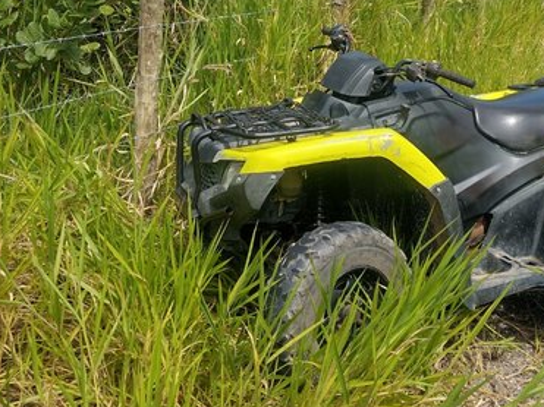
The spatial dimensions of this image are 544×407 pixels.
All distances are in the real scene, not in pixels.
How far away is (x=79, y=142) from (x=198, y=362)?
134 centimetres

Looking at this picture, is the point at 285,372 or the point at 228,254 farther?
the point at 228,254

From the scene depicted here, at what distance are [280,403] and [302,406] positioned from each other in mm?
108

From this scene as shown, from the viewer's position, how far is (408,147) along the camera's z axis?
9.67 ft

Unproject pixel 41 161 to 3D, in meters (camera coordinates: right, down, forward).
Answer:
(-0.83, -0.15, 3.25)

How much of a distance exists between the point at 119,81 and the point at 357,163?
5.50ft

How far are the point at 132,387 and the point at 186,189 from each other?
0.75m

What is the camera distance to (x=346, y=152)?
280cm

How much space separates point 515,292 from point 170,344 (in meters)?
1.32

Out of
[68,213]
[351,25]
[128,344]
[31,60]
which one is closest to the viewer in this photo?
[128,344]

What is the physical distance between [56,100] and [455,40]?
3342mm

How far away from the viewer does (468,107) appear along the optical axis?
326 centimetres

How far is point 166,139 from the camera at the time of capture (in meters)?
3.92

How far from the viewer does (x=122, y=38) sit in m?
4.59

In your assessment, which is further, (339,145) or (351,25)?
(351,25)

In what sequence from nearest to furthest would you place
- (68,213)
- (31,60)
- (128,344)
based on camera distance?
(128,344), (68,213), (31,60)

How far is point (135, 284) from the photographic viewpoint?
9.17 feet

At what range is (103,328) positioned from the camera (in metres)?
2.81

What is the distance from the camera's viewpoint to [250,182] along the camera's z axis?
269 cm

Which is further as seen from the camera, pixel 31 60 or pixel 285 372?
pixel 31 60

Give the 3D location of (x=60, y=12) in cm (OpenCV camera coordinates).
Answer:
(-97, -88, 410)

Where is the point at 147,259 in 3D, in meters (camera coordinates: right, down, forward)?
(-0.39, 0.18, 2.85)

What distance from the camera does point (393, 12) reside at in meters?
5.75
